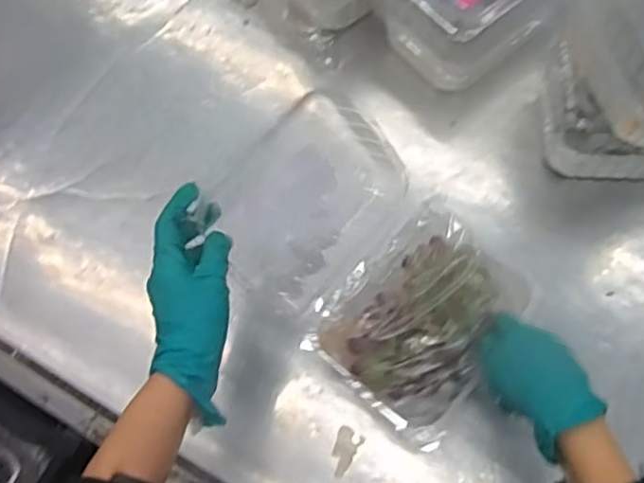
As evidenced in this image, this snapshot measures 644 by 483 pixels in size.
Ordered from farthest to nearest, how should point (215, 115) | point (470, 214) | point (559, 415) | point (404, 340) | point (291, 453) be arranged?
point (215, 115) > point (470, 214) > point (291, 453) > point (404, 340) > point (559, 415)

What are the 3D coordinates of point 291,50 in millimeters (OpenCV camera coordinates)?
(-36, -228, 767)

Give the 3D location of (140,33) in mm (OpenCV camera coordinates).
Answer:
(-218, -250, 783)

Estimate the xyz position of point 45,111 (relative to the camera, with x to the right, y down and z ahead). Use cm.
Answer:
(-31.3, -14.8, 74.6)

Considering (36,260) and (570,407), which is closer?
(570,407)

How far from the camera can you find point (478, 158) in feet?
2.273

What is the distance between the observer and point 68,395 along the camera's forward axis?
0.615 metres

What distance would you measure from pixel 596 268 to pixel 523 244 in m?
0.077

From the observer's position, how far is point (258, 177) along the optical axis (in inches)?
21.66

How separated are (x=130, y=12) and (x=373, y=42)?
30.0cm

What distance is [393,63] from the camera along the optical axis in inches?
30.02

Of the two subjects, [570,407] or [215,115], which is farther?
[215,115]

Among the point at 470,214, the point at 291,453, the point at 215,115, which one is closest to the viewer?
the point at 291,453

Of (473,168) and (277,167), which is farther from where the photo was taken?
(473,168)

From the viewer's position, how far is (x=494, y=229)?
0.657m

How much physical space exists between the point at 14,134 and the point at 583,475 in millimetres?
667

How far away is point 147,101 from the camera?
2.447 feet

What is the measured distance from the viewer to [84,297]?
26.25 inches

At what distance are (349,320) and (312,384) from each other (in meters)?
0.096

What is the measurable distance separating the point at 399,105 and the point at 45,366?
0.460m

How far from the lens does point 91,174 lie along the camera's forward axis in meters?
0.718

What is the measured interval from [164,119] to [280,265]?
266 mm

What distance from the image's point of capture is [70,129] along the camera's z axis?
29.06 inches
